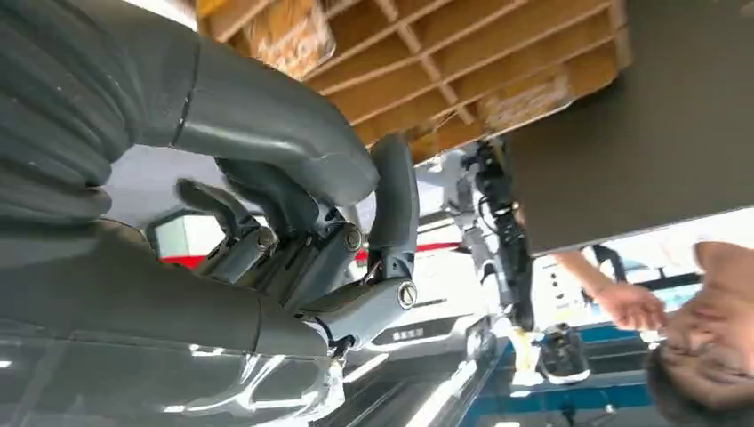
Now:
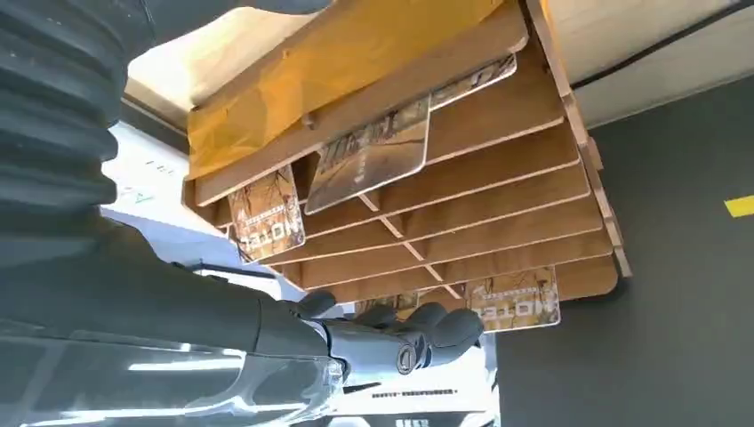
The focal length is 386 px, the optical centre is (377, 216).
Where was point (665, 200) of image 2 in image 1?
out of view
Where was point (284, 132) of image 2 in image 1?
out of view
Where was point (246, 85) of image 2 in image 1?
out of view
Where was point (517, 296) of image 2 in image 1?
[529, 94]
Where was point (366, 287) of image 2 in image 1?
[382, 124]
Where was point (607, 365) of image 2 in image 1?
[610, 145]
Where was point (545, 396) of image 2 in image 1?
[558, 182]
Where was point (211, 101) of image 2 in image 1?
out of view
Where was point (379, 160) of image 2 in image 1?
out of view
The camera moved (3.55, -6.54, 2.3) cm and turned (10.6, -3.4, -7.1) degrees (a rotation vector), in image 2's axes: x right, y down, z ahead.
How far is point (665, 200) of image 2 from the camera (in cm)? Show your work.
Same point in image 1: out of view, so can't triangulate
Estimated depth ≈ 24.9 cm
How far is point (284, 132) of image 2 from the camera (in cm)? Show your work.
Same point in image 1: out of view, so can't triangulate
Estimated depth ≈ 19.0 cm
